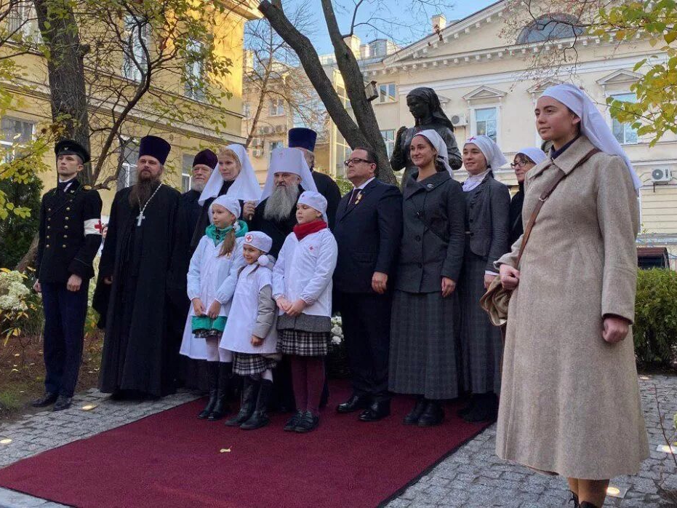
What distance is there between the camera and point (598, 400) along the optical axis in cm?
299

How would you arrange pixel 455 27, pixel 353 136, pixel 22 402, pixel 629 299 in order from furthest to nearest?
pixel 455 27 → pixel 353 136 → pixel 22 402 → pixel 629 299

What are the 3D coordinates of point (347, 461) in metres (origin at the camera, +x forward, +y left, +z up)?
(4.64, -0.06, -1.33)

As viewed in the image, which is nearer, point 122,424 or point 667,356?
point 122,424

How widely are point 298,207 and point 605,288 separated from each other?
9.67ft

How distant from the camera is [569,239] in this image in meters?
3.19

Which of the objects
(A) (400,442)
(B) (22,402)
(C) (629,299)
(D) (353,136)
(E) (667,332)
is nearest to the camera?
(C) (629,299)

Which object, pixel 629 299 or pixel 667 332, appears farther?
pixel 667 332

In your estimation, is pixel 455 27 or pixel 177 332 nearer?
pixel 177 332

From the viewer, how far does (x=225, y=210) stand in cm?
584

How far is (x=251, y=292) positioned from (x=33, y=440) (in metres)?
1.94

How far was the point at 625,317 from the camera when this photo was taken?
2935 mm

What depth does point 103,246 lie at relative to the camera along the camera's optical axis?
6.65 m

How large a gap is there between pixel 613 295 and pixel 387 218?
2.86 metres

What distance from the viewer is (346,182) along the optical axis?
989 inches

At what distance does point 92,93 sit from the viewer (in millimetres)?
10259

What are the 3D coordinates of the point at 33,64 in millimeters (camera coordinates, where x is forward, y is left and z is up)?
(16548, 7043, 4368)

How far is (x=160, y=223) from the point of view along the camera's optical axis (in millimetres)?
6437

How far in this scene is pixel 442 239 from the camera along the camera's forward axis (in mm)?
5525

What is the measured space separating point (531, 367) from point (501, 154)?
319 cm

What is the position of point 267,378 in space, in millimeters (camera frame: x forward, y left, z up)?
(5617, 550, -971)

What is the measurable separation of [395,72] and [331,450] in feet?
118

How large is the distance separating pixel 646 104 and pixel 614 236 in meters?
4.33
